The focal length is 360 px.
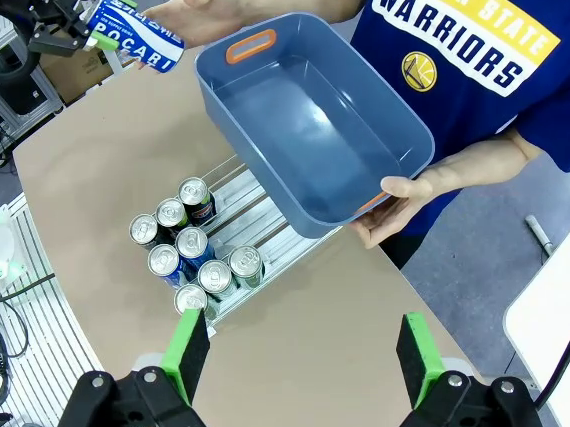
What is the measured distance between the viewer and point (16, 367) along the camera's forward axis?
0.698 meters

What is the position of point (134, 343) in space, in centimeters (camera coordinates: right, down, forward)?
(-29.4, 25.0, 62.6)

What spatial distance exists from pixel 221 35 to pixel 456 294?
160.9 centimetres

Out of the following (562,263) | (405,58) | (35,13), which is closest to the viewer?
(35,13)

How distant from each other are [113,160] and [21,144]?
31.7cm

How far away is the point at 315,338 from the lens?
0.642 m

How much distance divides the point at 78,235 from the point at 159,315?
25.9cm

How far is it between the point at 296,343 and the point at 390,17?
58.2 centimetres

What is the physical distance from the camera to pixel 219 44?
42.4cm

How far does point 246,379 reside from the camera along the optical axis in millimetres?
613

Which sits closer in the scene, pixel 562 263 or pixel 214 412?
pixel 214 412

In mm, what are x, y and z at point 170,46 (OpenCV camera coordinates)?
(-144, -208, 402)

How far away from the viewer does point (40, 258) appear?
2.629 feet

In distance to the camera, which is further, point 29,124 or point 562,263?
point 29,124

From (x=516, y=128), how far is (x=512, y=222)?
1.552 metres

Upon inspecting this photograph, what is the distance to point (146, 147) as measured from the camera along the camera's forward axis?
770 millimetres

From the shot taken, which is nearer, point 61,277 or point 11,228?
point 61,277

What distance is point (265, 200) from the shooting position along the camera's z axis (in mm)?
731

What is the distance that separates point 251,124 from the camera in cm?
49.6

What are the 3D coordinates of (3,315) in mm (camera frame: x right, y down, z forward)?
(-772, 273, 740)

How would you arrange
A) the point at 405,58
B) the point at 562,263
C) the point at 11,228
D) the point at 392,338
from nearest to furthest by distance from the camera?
the point at 405,58, the point at 392,338, the point at 562,263, the point at 11,228

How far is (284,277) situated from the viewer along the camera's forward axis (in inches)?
26.78

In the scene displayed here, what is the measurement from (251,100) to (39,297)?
29.52 inches
